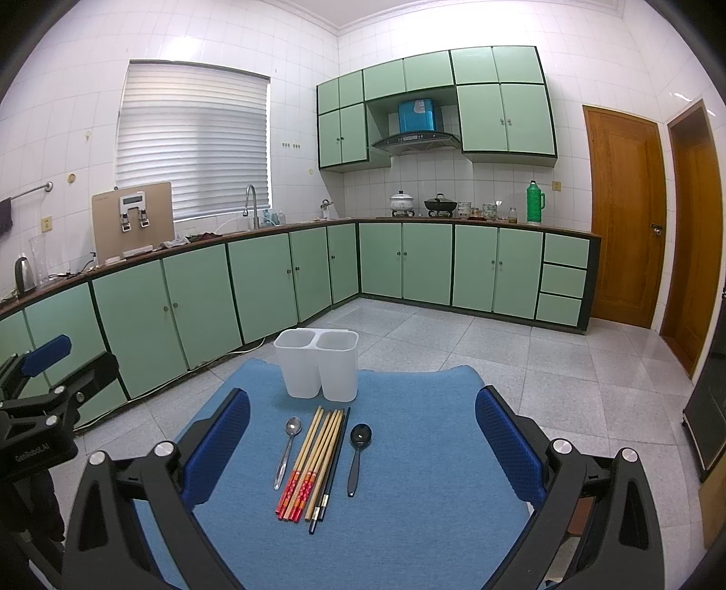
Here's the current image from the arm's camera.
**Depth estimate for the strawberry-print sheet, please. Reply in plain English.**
I don't see the strawberry-print sheet anywhere in the frame.

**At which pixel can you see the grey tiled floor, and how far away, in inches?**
(522, 358), 60.3 inches

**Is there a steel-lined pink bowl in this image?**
No

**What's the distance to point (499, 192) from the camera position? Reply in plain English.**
88.0 inches or so.

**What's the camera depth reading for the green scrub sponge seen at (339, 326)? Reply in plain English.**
I don't see any green scrub sponge in this image.

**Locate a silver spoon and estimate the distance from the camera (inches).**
(286, 449), 15.5 inches

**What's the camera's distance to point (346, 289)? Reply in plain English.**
The camera is 103.6 inches from point (346, 289).

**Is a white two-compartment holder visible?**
Yes

